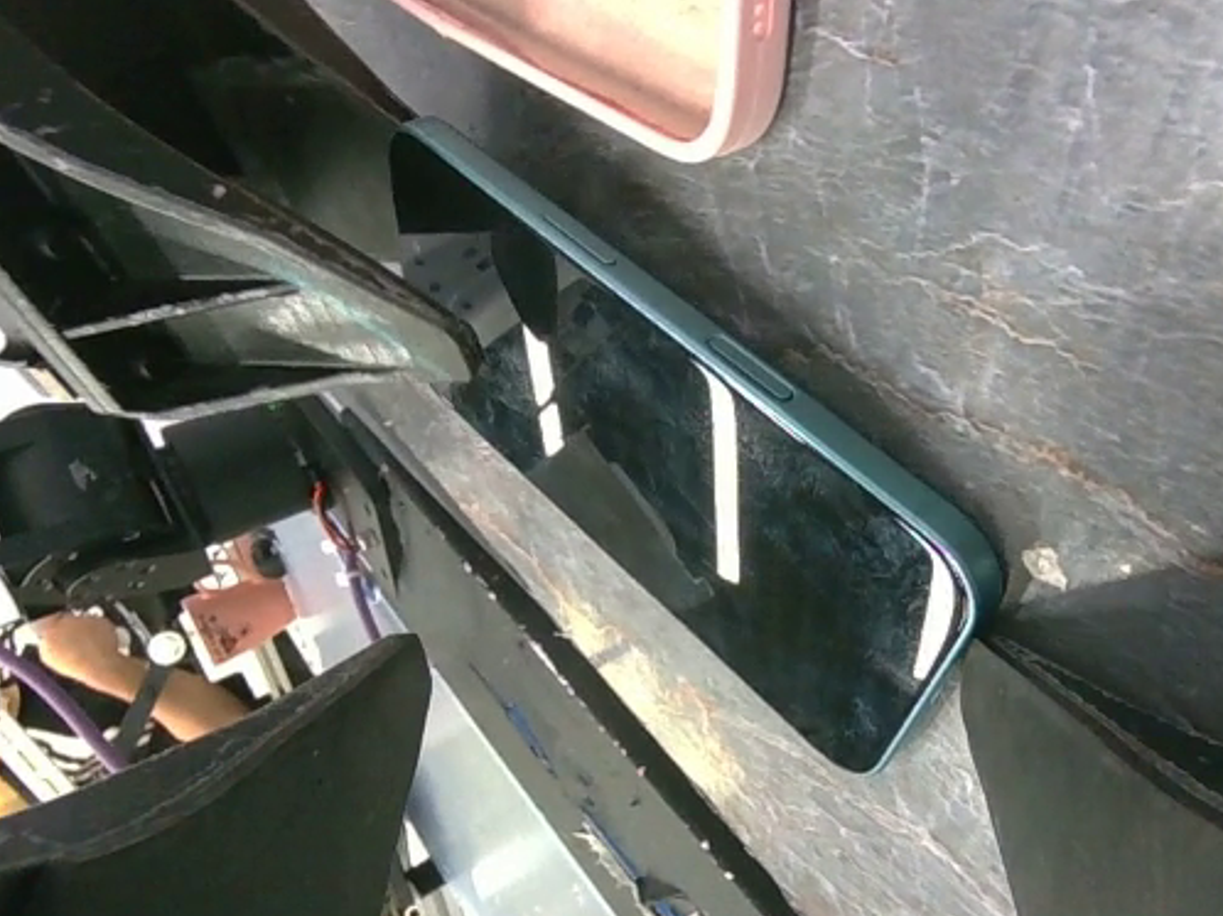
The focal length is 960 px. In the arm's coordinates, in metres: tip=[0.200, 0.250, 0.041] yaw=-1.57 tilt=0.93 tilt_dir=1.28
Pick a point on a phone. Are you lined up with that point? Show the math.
Phone: at (799, 551)
Going straight down, the gripper lands at: (822, 587)
Offset right in the image ≈ -0.005 m
Offset up in the image ≈ 0.005 m
Image right, in the arm's axes = (cos(yaw), sin(yaw)) = (cos(-1.57), sin(-1.57)) = (0.001, -1.000)
Image up, in the arm's axes = (-sin(yaw), cos(yaw)) = (1.000, 0.001)
Move = offset right · image right + offset up · image up = -0.005 · (0.001, -1.000) + 0.005 · (1.000, 0.001) = (0.005, 0.005) m
Goal = tip + move = (0.200, 0.250) + (0.005, 0.005) = (0.205, 0.255) m
Length of the move = √(0.005² + 0.005²) = 0.007 m
Lined up (within 0.02 m)? 0.007 < 0.02, so yes
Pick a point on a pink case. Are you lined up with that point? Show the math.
Pink case: at (656, 30)
Going straight down, the gripper lands at: (822, 587)
Offset right in the image ≈ -0.051 m
Offset up in the image ≈ 0.079 m
Image right, in the arm's axes = (cos(yaw), sin(yaw)) = (cos(-1.57), sin(-1.57)) = (0.001, -1.000)
Image up, in the arm's axes = (-sin(yaw), cos(yaw)) = (1.000, 0.001)
Move = offset right · image right + offset up · image up = -0.051 · (0.001, -1.000) + 0.079 · (1.000, 0.001) = (0.079, 0.051) m
Goal = tip + move = (0.200, 0.250) + (0.079, 0.051) = (0.279, 0.301) m
Length of the move = √(0.079² + 0.051²) = 0.094 m
Lined up (within 0.02 m)? 0.094 ≥ 0.02, so no
